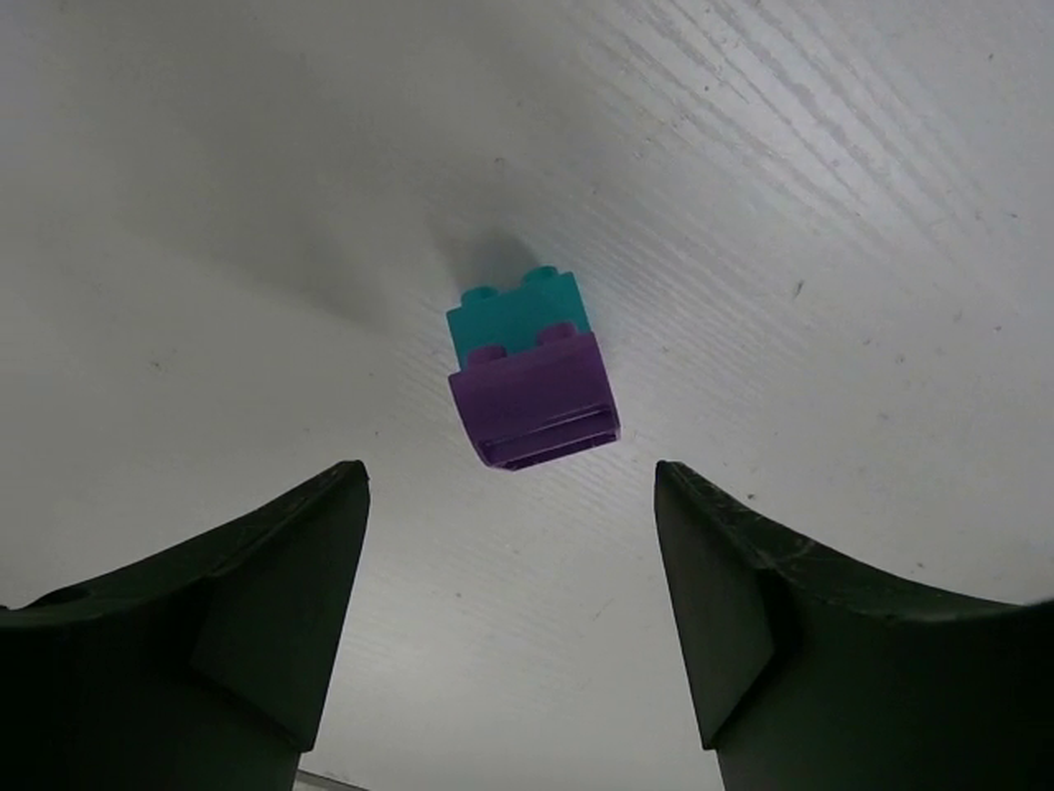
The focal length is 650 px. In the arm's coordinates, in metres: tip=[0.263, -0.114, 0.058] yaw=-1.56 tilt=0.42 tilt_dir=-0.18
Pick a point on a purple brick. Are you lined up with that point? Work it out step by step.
Purple brick: at (539, 404)
Going straight down, the gripper lands at: (499, 387)
Error right in the picture ≈ 0.007 m
Error up in the picture ≈ 0.018 m, ignoring height (the point only appears below the landing spot because of the viewpoint)
Picture right, in the arm's axes = (cos(yaw), sin(yaw)) = (cos(-1.56), sin(-1.56)) = (0.011, -1.000)
Picture up, in the arm's axes = (-sin(yaw), cos(yaw)) = (1.000, 0.011)
Move = error right × picture right + error up × picture up = 0.007 × (0.011, -1.000) + 0.018 × (1.000, 0.011) = (0.018, -0.007) m
New position = tip + move = (0.263, -0.114) + (0.018, -0.007) = (0.281, -0.121) m
Distance to move = √(0.018² + (-0.007)²) = 0.019 m
Lined up (within 0.02 m)? 0.019 < 0.02, so yes
